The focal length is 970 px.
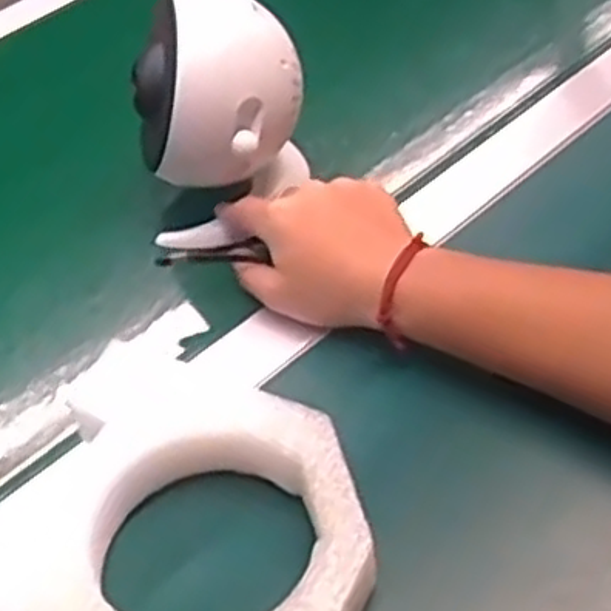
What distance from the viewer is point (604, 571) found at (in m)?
0.42

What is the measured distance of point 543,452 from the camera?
0.47 m

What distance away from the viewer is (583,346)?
1.532ft

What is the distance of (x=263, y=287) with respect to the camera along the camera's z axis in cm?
53.3

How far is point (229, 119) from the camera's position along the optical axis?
1.748 ft

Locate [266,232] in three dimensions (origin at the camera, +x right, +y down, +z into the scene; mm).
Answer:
(-21, -40, 527)

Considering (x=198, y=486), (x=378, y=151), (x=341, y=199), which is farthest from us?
(x=378, y=151)

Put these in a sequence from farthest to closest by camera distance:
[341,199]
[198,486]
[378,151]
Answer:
[378,151]
[341,199]
[198,486]

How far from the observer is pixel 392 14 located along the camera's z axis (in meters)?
1.46

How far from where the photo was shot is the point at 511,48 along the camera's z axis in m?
1.58

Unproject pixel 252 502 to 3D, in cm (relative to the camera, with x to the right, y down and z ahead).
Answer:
(-2.5, 9.2, 46.0)

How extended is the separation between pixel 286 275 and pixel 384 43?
1077mm

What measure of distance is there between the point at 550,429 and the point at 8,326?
50.8cm

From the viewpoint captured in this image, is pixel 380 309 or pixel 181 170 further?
pixel 181 170

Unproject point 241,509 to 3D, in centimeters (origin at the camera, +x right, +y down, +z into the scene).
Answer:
(-3.0, 9.5, 45.9)

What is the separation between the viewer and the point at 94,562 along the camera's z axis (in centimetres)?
41.9

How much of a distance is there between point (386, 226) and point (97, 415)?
6.96 inches

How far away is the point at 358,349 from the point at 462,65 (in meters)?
1.18

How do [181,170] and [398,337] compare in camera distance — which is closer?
[398,337]

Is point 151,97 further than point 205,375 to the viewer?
Yes

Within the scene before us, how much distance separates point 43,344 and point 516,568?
0.52m

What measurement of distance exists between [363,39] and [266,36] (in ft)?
3.28

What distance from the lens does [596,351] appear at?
1.524 feet
